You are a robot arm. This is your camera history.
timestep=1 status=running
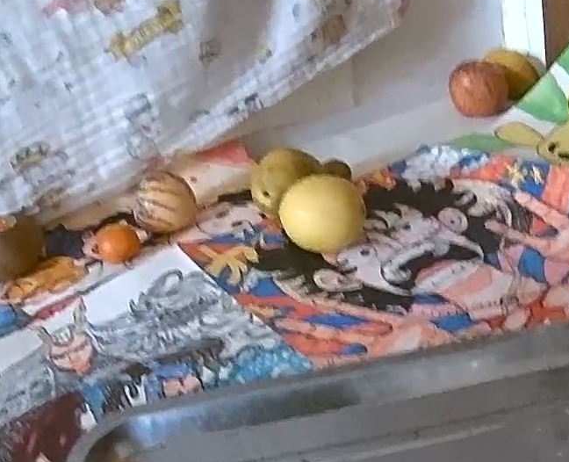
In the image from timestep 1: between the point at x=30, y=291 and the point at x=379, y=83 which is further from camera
point at x=379, y=83
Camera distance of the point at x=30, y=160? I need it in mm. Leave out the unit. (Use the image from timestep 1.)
537
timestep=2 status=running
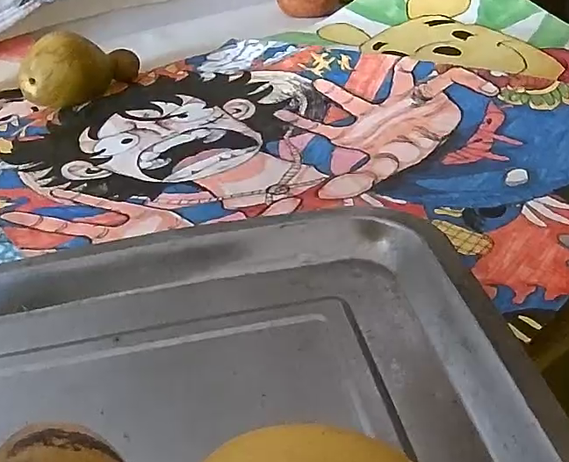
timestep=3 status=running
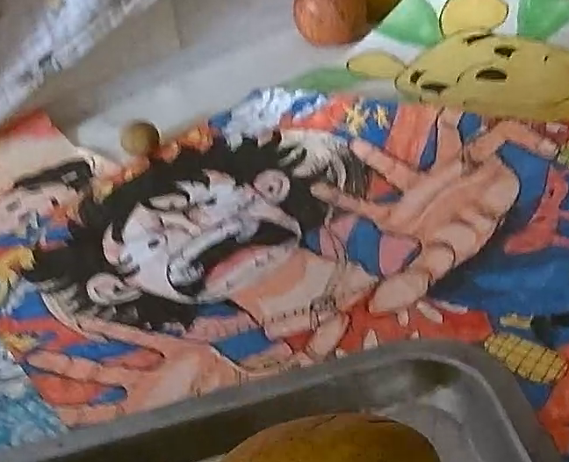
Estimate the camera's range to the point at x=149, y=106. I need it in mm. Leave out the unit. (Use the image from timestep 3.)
546
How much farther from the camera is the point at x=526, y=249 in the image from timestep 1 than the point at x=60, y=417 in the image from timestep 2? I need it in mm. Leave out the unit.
225
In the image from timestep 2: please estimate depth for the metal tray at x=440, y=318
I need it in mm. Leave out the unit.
224
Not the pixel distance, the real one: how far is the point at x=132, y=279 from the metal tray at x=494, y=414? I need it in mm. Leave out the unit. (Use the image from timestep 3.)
206
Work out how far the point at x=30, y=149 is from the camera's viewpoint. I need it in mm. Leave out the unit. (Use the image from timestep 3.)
509
